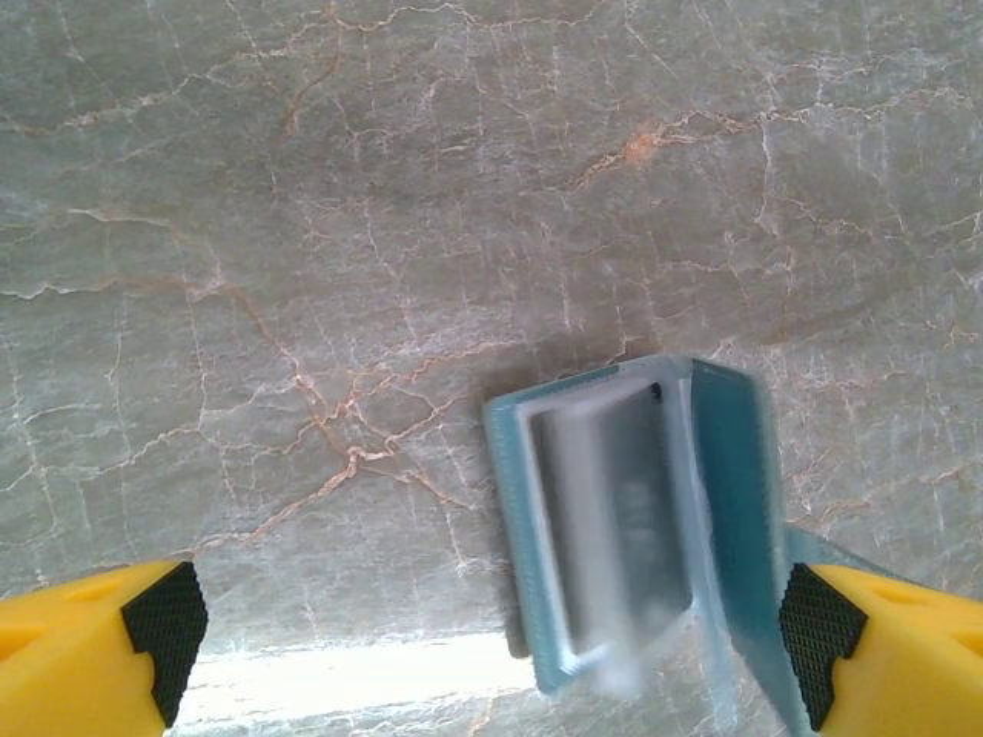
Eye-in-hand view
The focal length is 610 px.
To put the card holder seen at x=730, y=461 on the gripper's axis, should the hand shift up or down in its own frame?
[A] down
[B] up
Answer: [A] down
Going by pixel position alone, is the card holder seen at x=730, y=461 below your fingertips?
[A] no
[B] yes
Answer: [A] no
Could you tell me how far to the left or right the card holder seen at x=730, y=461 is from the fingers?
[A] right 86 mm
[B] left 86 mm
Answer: [A] right 86 mm
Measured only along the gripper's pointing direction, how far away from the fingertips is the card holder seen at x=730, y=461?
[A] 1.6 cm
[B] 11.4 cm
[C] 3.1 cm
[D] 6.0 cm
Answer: [B] 11.4 cm
